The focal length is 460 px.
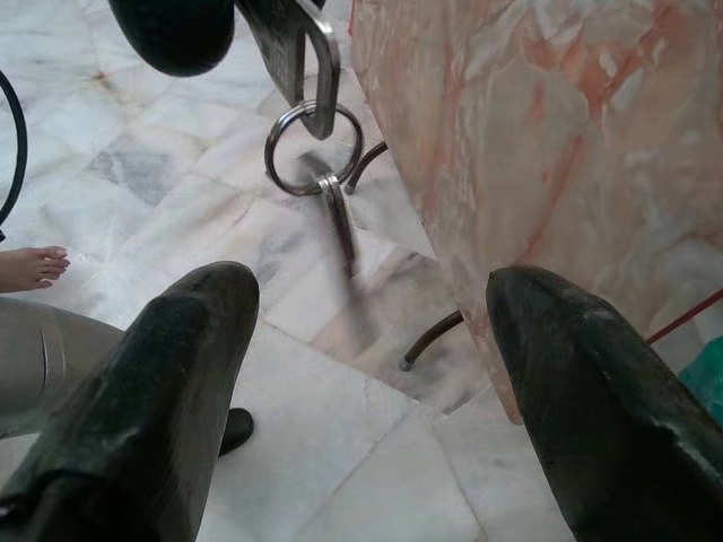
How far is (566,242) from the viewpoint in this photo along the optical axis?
0.45 meters

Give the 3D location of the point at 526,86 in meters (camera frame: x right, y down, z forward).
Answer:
(0.172, -0.193, 0.470)

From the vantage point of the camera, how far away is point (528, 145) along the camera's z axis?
0.48 meters

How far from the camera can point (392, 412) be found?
83.8 centimetres

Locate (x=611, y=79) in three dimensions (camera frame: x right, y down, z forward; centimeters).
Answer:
(20.4, -15.7, 36.8)

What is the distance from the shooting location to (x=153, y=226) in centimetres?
108.0

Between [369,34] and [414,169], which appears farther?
[369,34]

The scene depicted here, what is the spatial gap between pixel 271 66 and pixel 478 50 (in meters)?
0.52

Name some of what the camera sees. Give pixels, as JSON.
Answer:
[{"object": "ring", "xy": [312, 148]}, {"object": "key", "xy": [340, 220]}]

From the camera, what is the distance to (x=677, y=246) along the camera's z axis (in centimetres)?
34.0

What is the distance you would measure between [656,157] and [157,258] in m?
0.97

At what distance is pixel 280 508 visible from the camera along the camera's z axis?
2.456 feet

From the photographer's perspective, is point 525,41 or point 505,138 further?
point 505,138

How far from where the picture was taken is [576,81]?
1.326ft

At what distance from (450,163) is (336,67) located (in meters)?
0.59

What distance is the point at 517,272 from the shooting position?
0.10 metres

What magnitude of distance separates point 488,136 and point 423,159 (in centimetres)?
20.8

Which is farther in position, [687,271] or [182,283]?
[687,271]
